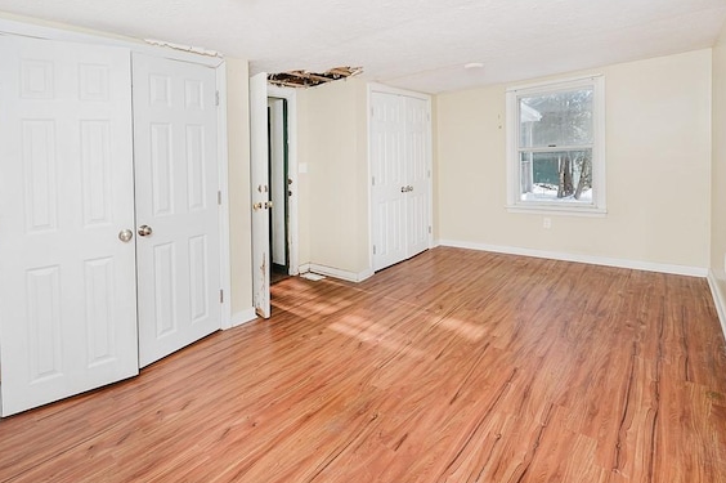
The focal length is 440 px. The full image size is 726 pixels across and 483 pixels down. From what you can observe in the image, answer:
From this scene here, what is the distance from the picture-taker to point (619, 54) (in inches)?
168

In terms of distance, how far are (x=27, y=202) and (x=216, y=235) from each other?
48.1 inches

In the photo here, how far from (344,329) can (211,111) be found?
1.88 metres

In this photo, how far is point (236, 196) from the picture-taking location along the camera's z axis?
3.49 metres

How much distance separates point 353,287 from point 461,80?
9.12 feet

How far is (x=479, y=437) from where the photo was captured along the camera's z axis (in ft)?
6.58

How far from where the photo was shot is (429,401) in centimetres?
233

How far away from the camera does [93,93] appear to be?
245cm

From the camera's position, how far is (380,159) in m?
5.23

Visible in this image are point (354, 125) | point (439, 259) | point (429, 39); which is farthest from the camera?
point (439, 259)

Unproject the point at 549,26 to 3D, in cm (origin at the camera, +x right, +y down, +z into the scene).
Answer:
(130, -150, 314)

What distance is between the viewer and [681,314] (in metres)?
3.50

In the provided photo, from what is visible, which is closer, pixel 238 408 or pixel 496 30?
pixel 238 408

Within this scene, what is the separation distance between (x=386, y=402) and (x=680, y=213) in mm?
4070

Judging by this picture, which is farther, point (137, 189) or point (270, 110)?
point (270, 110)

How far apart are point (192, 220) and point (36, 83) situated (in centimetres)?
117

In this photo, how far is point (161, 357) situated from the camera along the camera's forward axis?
9.61ft

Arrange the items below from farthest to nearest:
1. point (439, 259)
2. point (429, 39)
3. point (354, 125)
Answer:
1. point (439, 259)
2. point (354, 125)
3. point (429, 39)

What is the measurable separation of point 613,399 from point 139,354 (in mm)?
2763

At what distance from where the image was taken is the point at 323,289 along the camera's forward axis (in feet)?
15.1

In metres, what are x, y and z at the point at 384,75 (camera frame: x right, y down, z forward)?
(0.22, -1.72, 4.63)

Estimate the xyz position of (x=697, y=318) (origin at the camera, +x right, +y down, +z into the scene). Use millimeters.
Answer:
(2571, 596, 3407)

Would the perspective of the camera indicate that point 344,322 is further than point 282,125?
No
